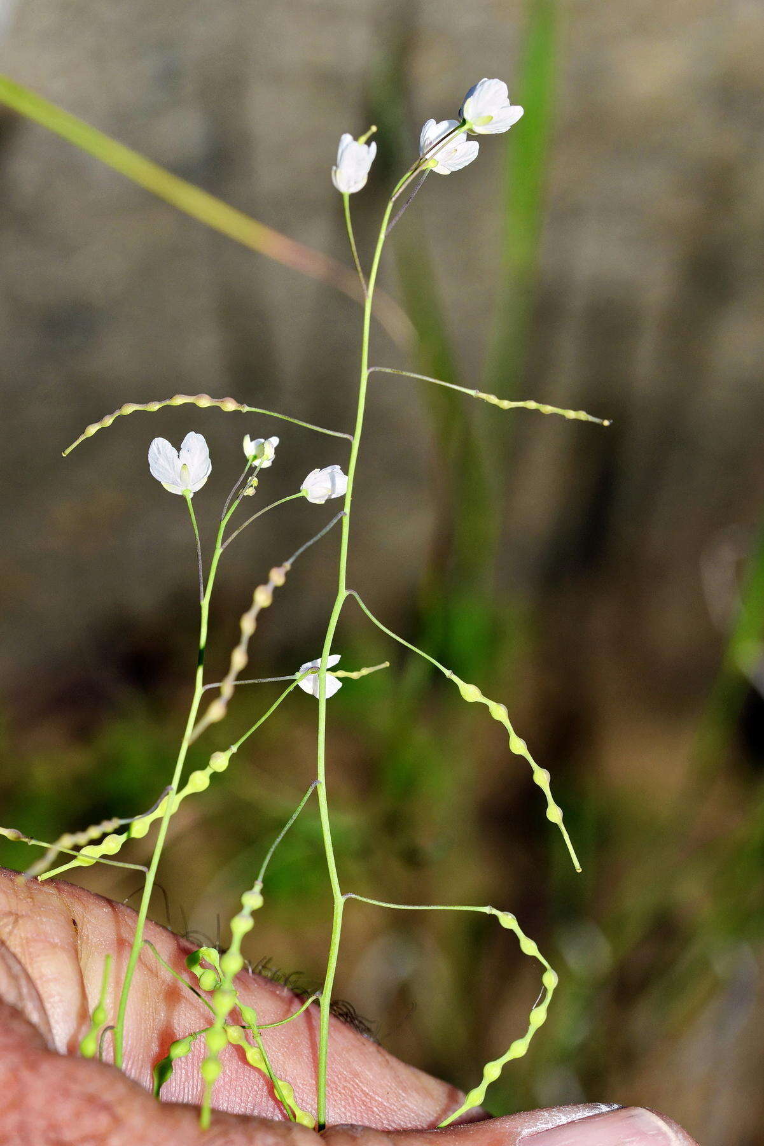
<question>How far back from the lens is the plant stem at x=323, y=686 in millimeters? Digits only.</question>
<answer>128</answer>
